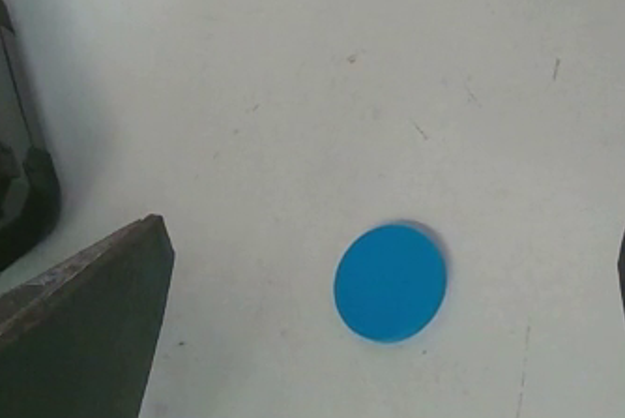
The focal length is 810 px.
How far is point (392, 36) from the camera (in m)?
0.40
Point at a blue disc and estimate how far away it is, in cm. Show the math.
Pixel: (390, 285)
Endpoints: (348, 326), (431, 242)
Apparent span = √((431 - 348)² + (326 - 242)²) = 118 px
Actual span ≈ 5.0 cm
Depth = focal length × actual span / apparent span = 810 × 5.0 / 118 = 34.3 cm
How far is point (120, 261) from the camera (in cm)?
12.3
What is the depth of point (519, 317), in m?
0.32
